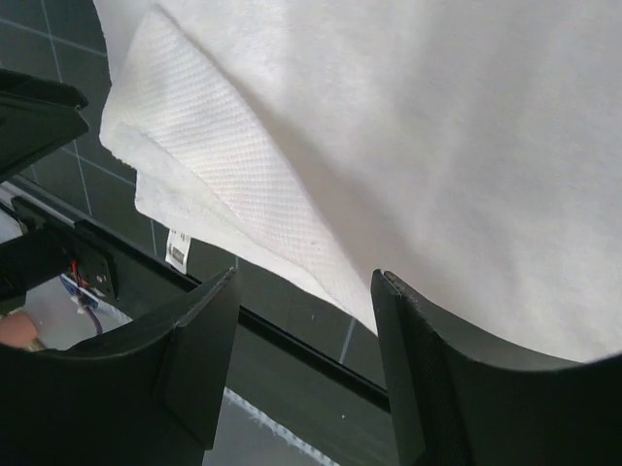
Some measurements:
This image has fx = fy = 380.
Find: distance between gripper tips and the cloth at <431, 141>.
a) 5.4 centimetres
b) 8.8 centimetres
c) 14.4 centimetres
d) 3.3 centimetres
b
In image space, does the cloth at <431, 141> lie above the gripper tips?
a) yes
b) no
a
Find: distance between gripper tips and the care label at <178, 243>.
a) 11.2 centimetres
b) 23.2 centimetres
b
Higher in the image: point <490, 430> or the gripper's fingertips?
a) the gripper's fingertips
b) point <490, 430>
a
